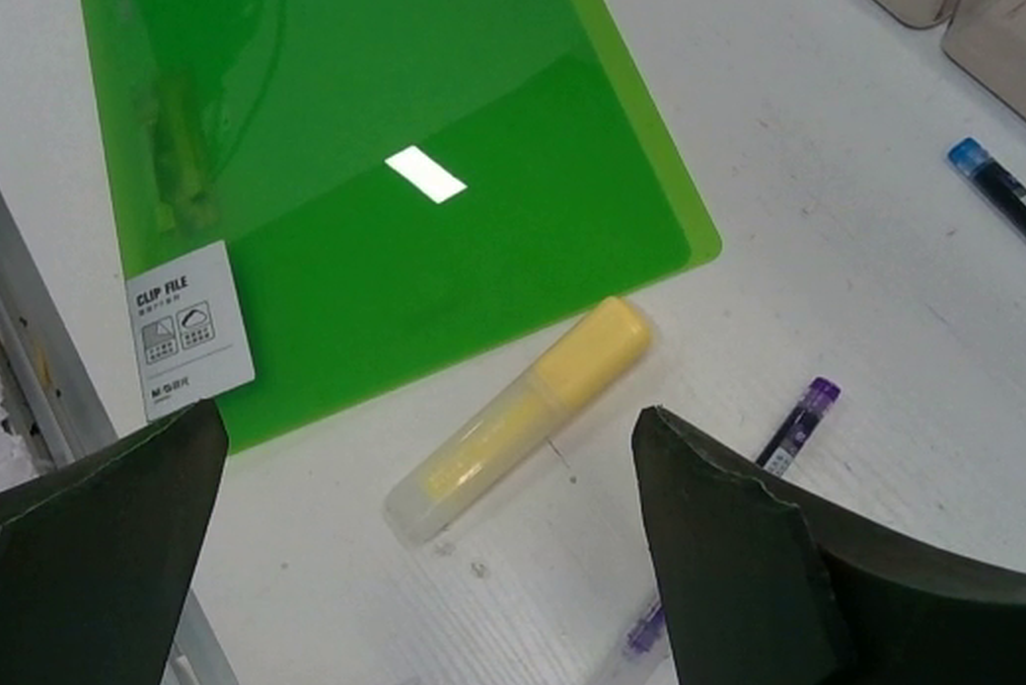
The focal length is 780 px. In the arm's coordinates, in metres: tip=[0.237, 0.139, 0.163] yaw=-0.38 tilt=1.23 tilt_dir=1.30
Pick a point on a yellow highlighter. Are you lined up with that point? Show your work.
Yellow highlighter: pixel (519, 417)
Going straight down, the gripper lands at: (558, 508)
Error right in the image ~ -0.010 m
Error up in the image ~ 0.031 m
Image right, in the arm's axes = (cos(yaw), sin(yaw)) = (cos(-0.38), sin(-0.38)) = (0.929, -0.371)
Image up, in the arm's axes = (-sin(yaw), cos(yaw)) = (0.371, 0.929)
Move = error right * image right + error up * image up = -0.010 * (0.929, -0.371) + 0.031 * (0.371, 0.929) = (0.002, 0.033) m
Goal = tip + move = (0.237, 0.139) + (0.002, 0.033) = (0.239, 0.172) m
Length of the move = sqrt(0.002**2 + 0.033**2) = 0.033 m
Lined up (within 0.02 m)? 0.033 >= 0.02, so no
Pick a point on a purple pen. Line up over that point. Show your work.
Purple pen: pixel (804, 411)
Going straight down, the gripper lands at: (558, 508)
Error right in the image ~ 0.087 m
Error up in the image ~ 0.029 m
Image right, in the arm's axes = (cos(yaw), sin(yaw)) = (cos(-0.38), sin(-0.38)) = (0.929, -0.371)
Image up, in the arm's axes = (-sin(yaw), cos(yaw)) = (0.371, 0.929)
Move = error right * image right + error up * image up = 0.087 * (0.929, -0.371) + 0.029 * (0.371, 0.929) = (0.092, -0.005) m
Goal = tip + move = (0.237, 0.139) + (0.092, -0.005) = (0.329, 0.134) m
Length of the move = sqrt(0.092**2 + (-0.005)**2) = 0.092 m
Lined up before the move (within 0.02 m)? 0.092 >= 0.02, so no
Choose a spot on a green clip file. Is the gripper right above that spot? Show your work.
Green clip file: pixel (381, 131)
Going straight down, the gripper lands at: (558, 508)
Error right in the image ~ -0.073 m
Error up in the image ~ 0.169 m
Image right, in the arm's axes = (cos(yaw), sin(yaw)) = (cos(-0.38), sin(-0.38)) = (0.929, -0.371)
Image up, in the arm's axes = (-sin(yaw), cos(yaw)) = (0.371, 0.929)
Move = error right * image right + error up * image up = -0.073 * (0.929, -0.371) + 0.169 * (0.371, 0.929) = (-0.005, 0.184) m
Goal = tip + move = (0.237, 0.139) + (-0.005, 0.184) = (0.232, 0.323) m
Length of the move = sqrt((-0.005)**2 + 0.184**2) = 0.184 m
Lined up (within 0.02 m)? 0.184 >= 0.02, so no
